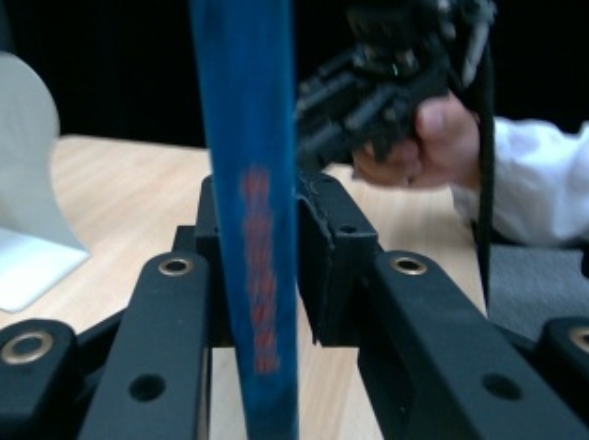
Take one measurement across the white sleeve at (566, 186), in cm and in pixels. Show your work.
Physical span: about 8.8 cm
Edge pixels: (564, 246), (568, 135)
Span in pixels = sqrt((568 - 564)^2 + (246 - 135)^2) = 111 px
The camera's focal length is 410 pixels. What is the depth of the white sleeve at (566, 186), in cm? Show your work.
Distance = focal length * physical span / span in pixels = 410 * 8.8 / 111 = 32.5 cm
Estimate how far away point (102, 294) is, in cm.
33.1
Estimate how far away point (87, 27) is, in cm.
117.5
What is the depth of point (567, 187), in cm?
31.0
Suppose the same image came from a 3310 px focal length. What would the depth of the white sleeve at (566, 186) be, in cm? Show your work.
Distance = focal length * physical span / span in pixels = 3310 * 8.8 / 111 = 262.4 cm
